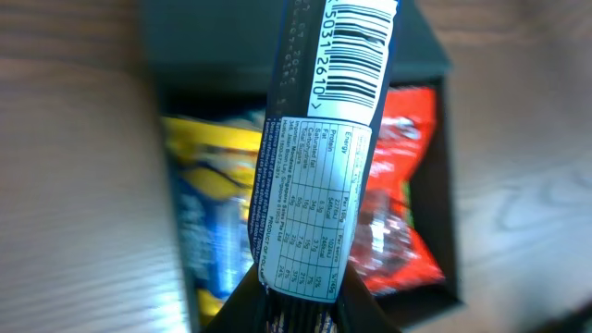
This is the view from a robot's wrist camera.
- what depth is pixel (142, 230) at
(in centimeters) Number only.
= 21.5
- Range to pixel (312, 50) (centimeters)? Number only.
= 7.2
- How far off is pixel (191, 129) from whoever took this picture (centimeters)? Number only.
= 17.0
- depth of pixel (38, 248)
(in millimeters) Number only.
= 192
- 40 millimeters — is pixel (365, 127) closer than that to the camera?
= No
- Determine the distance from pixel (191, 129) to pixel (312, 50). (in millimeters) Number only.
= 117
